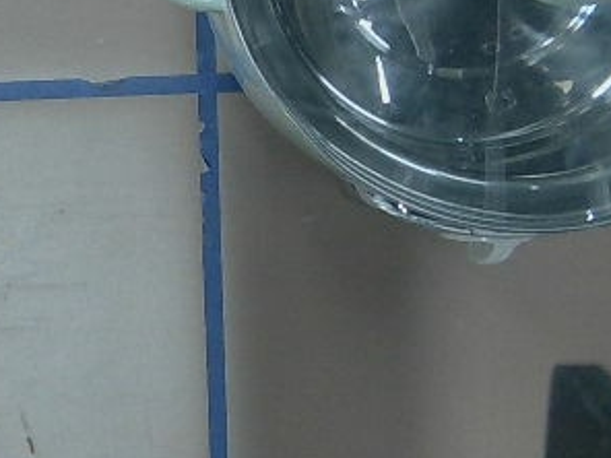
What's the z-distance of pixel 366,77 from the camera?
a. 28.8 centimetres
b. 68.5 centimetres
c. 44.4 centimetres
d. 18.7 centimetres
c
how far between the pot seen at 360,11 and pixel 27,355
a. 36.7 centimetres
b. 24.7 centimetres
b
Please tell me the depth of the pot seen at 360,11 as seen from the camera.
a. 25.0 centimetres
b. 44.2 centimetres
b
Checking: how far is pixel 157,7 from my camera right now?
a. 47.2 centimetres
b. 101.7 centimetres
a
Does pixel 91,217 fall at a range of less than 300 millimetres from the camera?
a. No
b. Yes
a
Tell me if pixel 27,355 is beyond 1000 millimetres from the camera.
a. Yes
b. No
b
